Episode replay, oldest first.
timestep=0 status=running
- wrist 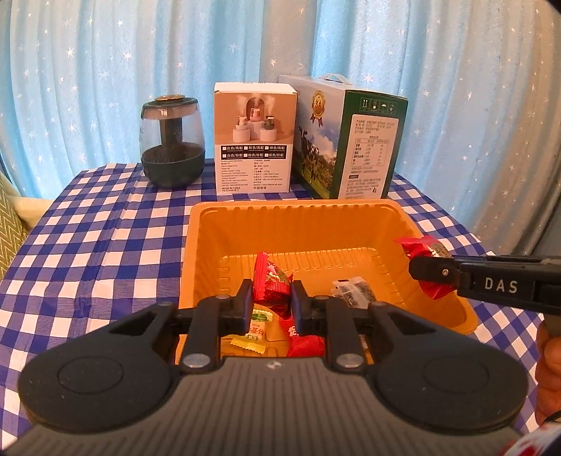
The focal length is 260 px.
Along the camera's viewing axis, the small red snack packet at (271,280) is 144mm out.
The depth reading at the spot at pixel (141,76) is 592mm.
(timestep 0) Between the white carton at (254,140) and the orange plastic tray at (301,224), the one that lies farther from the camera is the white carton.
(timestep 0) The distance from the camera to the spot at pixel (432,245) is 184mm.
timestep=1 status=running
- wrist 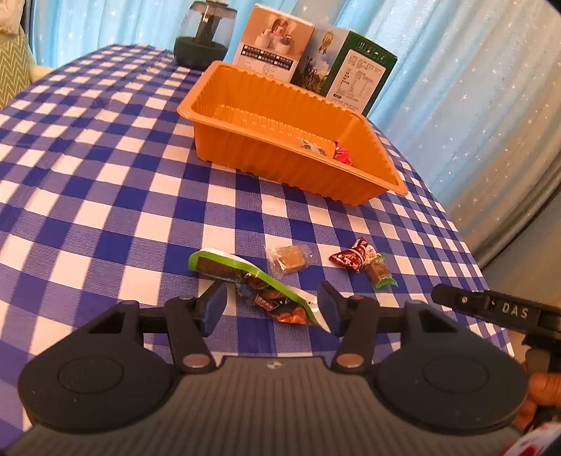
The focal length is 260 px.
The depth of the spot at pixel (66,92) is 272mm.
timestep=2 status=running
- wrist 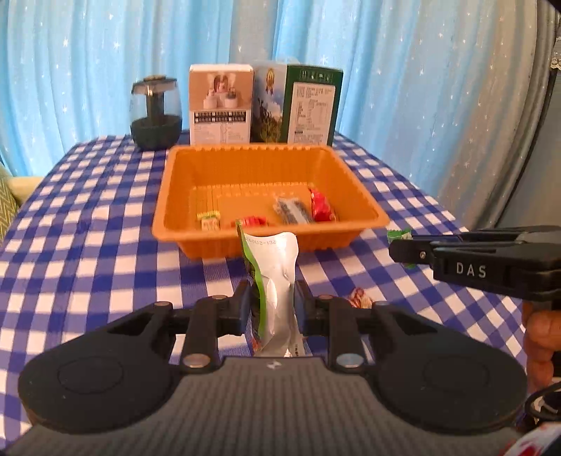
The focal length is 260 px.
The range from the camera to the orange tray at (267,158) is 429mm.
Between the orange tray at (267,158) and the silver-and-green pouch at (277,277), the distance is 314mm.
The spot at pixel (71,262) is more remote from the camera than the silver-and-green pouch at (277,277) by 120mm.
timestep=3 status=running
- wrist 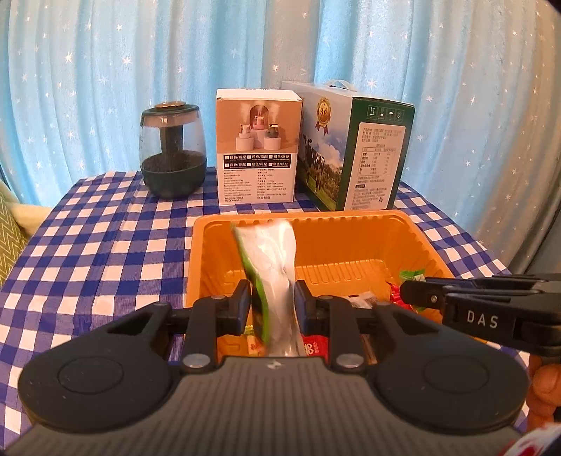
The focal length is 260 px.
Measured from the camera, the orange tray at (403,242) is 312mm away.
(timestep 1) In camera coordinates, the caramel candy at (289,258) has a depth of 222mm.
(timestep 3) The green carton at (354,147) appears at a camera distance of 352mm.
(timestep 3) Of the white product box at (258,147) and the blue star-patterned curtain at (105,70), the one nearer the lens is the white product box.
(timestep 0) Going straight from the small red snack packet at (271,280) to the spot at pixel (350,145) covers 293mm.
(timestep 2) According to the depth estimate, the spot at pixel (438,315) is 264mm from the camera.
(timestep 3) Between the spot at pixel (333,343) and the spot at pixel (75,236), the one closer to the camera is the spot at pixel (333,343).
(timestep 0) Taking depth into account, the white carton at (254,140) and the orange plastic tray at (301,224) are 179mm apart.
